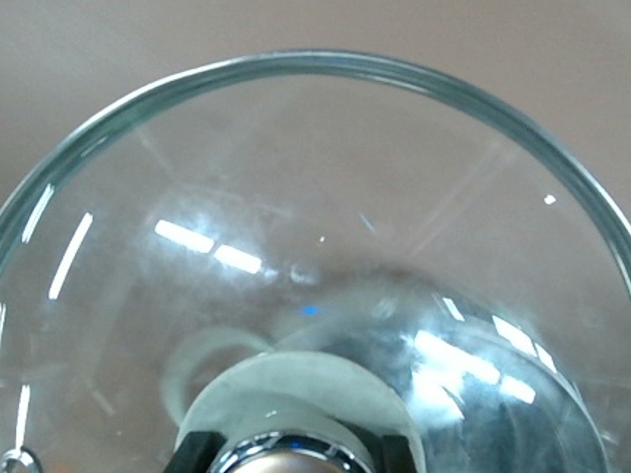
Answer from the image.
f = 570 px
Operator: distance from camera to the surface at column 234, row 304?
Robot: Depth: 211 mm.
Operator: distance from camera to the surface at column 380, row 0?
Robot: Depth: 433 mm.
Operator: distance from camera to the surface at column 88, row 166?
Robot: Depth: 192 mm.
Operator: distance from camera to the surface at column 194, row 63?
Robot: Depth: 435 mm.
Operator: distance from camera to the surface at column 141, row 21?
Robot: Depth: 435 mm.
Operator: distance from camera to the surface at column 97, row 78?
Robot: Depth: 436 mm.
